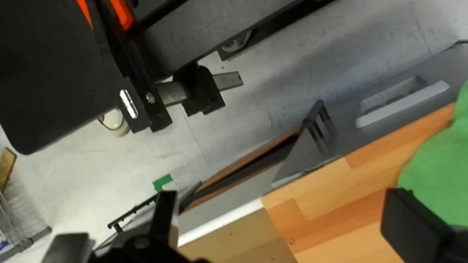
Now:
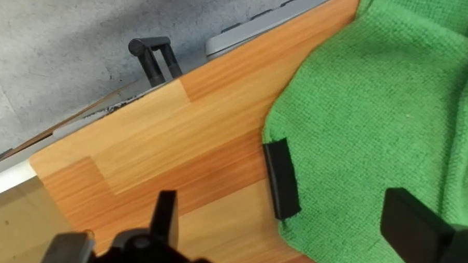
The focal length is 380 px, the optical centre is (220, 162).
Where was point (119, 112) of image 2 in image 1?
[310, 175]
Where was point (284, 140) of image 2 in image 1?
[410, 190]
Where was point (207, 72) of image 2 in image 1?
[362, 152]
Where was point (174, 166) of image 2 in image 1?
[342, 204]
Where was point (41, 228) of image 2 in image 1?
[249, 239]
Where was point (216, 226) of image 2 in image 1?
[369, 241]
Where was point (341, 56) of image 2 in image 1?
[445, 143]
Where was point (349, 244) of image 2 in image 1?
hidden
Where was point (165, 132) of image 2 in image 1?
[337, 185]
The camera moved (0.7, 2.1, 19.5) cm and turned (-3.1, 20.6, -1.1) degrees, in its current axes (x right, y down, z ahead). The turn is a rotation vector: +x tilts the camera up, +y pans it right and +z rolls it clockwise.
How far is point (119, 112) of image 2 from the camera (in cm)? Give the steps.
Same point in image 1: (310, 175)
Lens distortion: small
Corrected for the turn = (310, 175) rotated by (3.1, -20.6, 1.1) degrees = (171, 155)
Parallax in x = 171 - 119 = 52 px
Pixels from centre = 171 - 220 = -49 px
Depth = (focal length · move right - pixels from centre · move ahead) / parallax = (380 · 0.7 - (-49) · 19.5) / 52 = (266 - (-955.5)) / 52 = 1221.5 / 52 = 23.5 cm
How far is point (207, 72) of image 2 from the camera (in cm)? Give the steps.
Same point in image 1: (362, 152)
Lens distortion: small
Corrected for the turn = (362, 152) rotated by (3.1, -20.6, 1.1) degrees = (220, 134)
Parallax in y = 134 - 72 = 62 px
Pixels from centre = 134 - 162 = -28 px
Depth = (focal length · move down - pixels from centre · move ahead) / parallax = (380 · 2.1 - (-28) · 19.5) / 62 = (798 - (-546)) / 62 = 1344 / 62 = 21.7 cm
